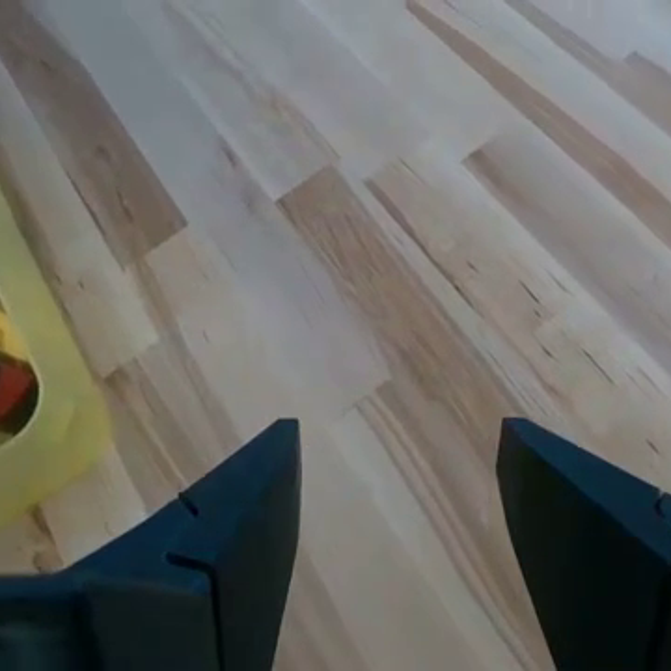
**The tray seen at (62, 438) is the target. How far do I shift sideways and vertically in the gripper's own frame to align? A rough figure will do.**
Go 13 centimeters left and 7 centimeters down.

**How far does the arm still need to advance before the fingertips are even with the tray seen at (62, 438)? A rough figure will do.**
Approx. 12 centimeters.

